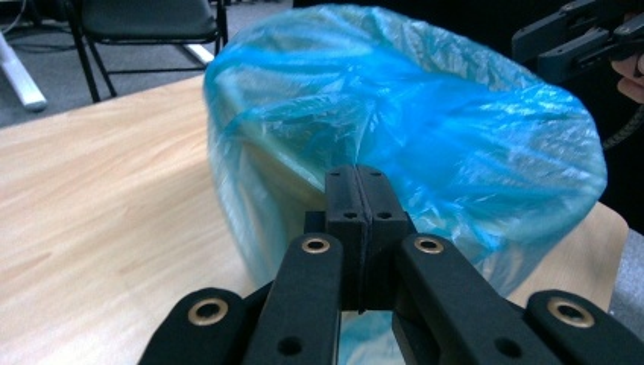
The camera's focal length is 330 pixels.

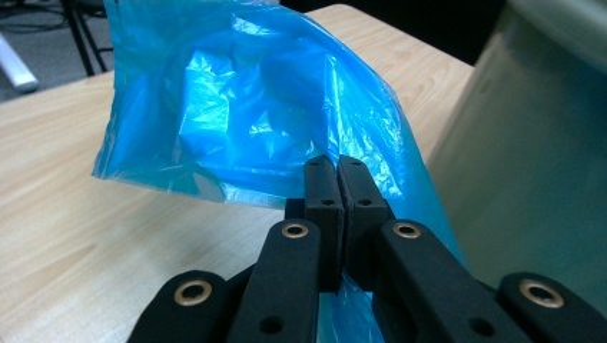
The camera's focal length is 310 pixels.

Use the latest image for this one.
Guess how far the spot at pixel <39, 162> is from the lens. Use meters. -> 0.259 m
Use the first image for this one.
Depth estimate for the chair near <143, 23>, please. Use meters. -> 0.967 m
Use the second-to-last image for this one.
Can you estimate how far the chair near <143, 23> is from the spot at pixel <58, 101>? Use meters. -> 0.661 m
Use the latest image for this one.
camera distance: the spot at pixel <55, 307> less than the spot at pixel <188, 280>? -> no
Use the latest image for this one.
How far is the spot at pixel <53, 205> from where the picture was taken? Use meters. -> 0.236 m
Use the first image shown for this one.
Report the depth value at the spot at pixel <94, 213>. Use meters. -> 0.320 m
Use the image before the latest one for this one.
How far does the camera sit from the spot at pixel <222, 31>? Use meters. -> 1.066 m
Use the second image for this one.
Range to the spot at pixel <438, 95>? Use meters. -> 0.436 m
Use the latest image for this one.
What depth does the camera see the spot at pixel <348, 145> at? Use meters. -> 0.121 m
